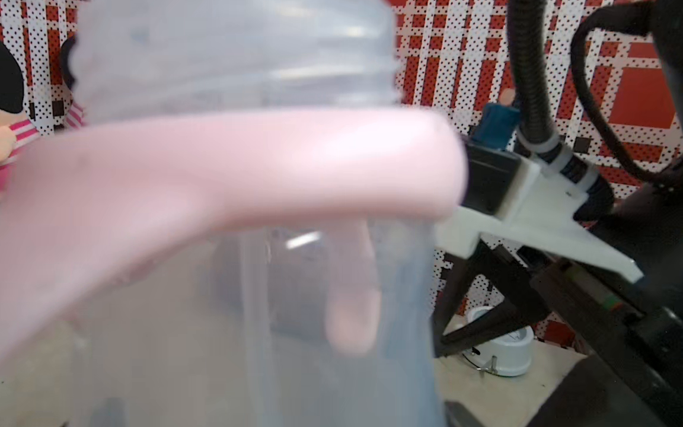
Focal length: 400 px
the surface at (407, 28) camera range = 0.658 m
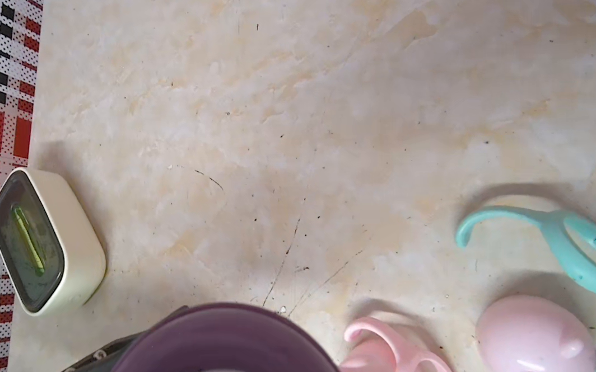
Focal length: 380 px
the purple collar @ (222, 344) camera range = 0.085 m
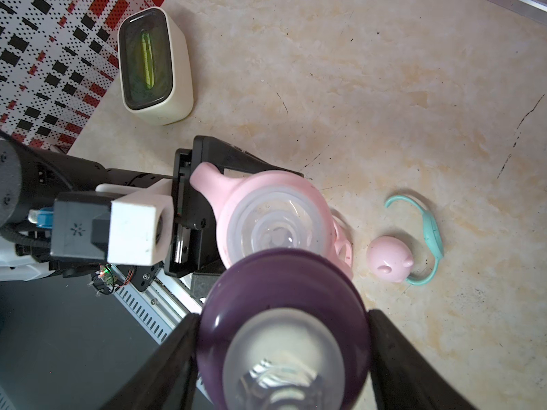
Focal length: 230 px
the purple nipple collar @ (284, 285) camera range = 0.088 m
